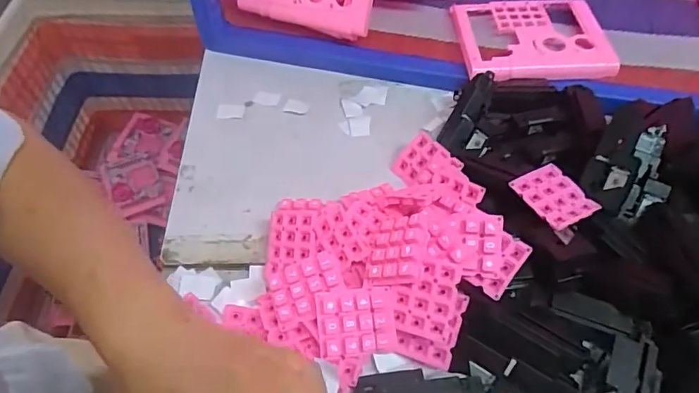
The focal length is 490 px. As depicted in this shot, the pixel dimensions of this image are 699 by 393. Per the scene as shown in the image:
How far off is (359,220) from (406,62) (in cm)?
23.8

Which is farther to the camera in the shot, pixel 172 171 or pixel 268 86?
pixel 172 171

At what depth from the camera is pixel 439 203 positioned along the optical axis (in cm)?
42.1

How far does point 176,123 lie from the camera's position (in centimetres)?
134.3

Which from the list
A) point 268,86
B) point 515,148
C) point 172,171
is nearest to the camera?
point 515,148

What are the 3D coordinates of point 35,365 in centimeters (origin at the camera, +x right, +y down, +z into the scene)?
(-27.5, 14.8, 42.7)

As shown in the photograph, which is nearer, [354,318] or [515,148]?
[354,318]

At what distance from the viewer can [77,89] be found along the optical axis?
1.326 m

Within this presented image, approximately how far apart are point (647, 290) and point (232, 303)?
0.333 meters

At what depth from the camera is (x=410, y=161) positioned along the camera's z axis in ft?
1.604

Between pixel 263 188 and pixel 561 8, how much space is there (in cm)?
42.9

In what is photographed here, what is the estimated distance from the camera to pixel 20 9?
1114mm

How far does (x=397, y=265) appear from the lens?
1.219ft

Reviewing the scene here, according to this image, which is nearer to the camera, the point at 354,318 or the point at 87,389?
the point at 354,318

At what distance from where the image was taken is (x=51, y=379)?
426 millimetres

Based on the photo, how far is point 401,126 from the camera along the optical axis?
1.747ft

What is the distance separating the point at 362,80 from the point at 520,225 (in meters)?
0.266

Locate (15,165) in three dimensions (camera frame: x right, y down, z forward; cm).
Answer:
(-23.9, -2.2, 34.7)

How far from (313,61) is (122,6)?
0.746 m

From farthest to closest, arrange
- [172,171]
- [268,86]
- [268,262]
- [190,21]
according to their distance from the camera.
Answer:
[172,171], [190,21], [268,86], [268,262]

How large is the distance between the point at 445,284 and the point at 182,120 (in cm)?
114.1

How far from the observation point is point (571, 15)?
0.591 m

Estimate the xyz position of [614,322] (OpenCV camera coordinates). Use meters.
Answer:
(0.206, 0.098, 0.379)
